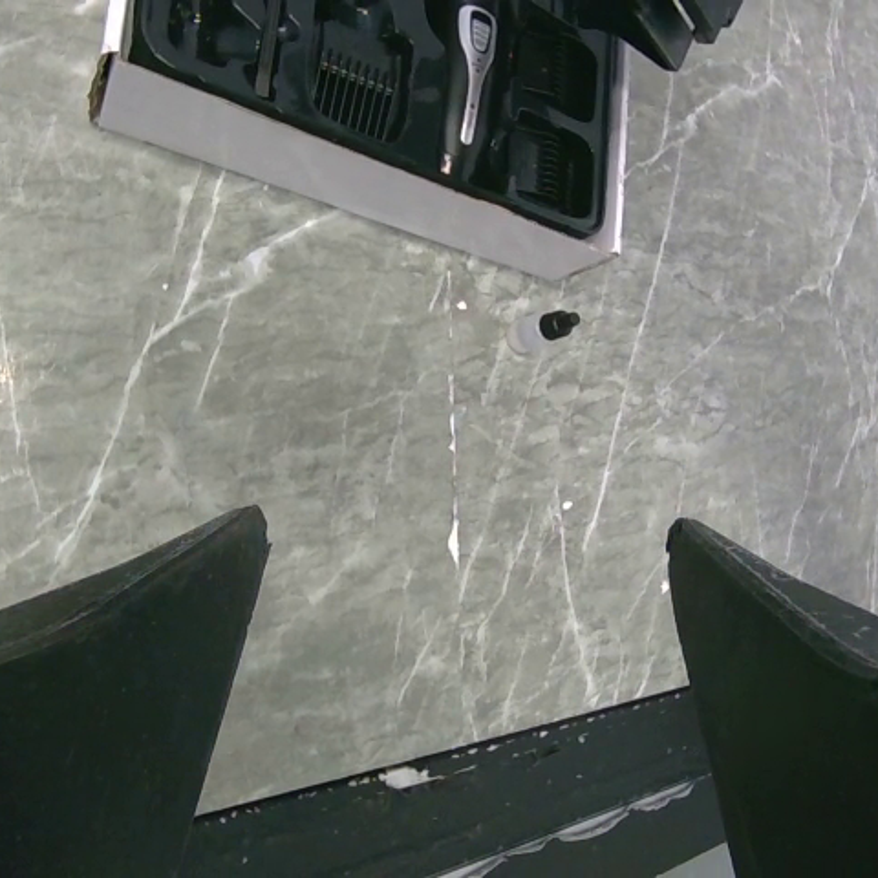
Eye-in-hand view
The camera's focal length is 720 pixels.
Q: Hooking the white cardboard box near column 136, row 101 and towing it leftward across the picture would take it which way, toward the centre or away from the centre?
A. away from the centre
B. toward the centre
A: A.
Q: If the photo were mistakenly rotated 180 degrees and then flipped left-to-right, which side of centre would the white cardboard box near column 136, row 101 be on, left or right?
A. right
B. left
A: B.
